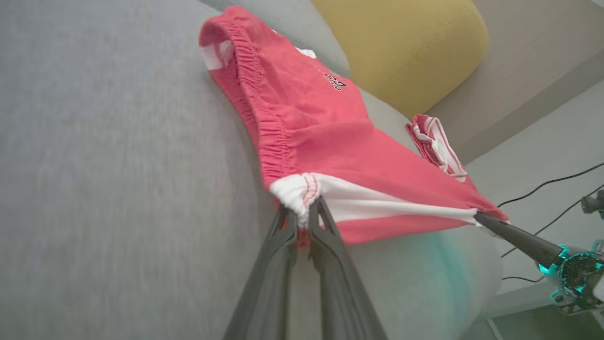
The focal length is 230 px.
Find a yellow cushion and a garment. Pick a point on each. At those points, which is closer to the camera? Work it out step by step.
Yellow cushion: at (414, 41), depth ~ 65.2 cm
Garment: at (328, 156), depth ~ 18.8 cm
Comparison: 18.8 < 65.2
Closer: garment
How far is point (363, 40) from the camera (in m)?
0.779
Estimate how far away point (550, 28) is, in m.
0.643
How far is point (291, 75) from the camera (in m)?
0.228
